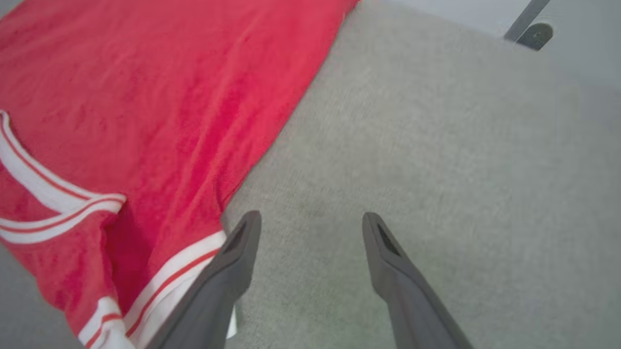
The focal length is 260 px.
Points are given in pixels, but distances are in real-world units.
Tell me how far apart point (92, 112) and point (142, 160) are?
0.228 feet

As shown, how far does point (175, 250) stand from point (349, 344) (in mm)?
137

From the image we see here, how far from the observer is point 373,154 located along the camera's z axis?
0.706 ft

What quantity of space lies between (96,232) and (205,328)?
16.3 centimetres

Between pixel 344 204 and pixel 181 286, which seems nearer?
pixel 181 286

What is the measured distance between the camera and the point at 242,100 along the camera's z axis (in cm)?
22.3

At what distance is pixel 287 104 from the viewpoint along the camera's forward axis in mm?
224

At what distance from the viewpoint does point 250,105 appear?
0.222 metres

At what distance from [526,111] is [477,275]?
6.76 inches

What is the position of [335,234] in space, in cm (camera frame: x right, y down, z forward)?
(1.8, 4.5, 19.3)

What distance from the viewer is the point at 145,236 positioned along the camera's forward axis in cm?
18.7

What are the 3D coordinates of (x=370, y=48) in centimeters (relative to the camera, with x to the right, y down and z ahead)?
(6.0, -12.7, 25.9)

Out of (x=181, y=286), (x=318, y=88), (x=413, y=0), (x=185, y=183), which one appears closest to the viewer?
(x=181, y=286)

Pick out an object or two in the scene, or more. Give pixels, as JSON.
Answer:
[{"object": "leg", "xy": [530, 16]}]

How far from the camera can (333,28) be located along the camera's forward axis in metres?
0.263

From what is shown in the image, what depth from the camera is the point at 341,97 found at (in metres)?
0.232

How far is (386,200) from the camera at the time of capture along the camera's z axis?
0.669 ft

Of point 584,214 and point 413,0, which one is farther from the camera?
point 413,0
